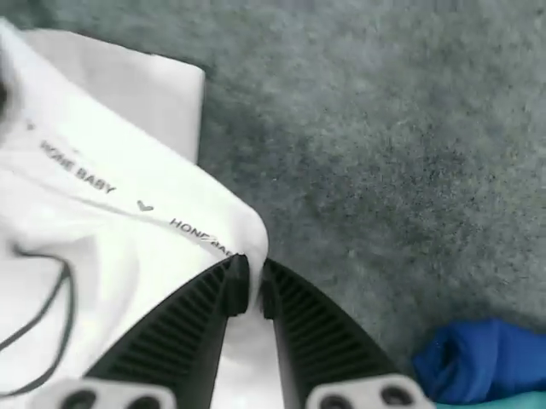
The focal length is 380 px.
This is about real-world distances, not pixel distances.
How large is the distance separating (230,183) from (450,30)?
14.1 cm

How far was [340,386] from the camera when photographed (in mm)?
76

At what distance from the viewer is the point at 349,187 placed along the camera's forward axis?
0.20 meters

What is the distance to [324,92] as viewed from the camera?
0.20 m

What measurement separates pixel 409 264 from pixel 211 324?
14.0 cm

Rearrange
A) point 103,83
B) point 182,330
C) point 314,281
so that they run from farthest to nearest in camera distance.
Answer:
point 314,281 → point 103,83 → point 182,330

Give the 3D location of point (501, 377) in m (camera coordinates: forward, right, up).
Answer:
(0.187, 0.107, -0.084)

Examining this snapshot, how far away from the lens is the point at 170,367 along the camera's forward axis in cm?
8.3

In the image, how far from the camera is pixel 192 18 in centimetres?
18.5

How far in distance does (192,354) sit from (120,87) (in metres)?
0.14

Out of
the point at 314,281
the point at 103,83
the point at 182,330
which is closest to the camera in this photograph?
the point at 182,330

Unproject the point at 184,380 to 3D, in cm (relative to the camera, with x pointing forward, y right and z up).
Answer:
(8.1, -2.0, -3.7)

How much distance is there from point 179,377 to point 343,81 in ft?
0.53

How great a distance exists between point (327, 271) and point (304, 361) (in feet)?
0.38

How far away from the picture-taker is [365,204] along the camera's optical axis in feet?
0.67

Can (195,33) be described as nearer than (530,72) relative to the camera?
Yes

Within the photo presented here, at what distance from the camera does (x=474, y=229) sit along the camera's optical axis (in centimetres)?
21.2

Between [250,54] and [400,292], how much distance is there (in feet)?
0.48

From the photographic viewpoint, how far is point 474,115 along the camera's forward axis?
0.21m

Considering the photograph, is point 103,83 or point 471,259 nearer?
point 103,83

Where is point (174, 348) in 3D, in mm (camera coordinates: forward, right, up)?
(88, -24, -33)

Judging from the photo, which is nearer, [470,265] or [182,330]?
[182,330]

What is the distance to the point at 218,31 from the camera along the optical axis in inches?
7.38
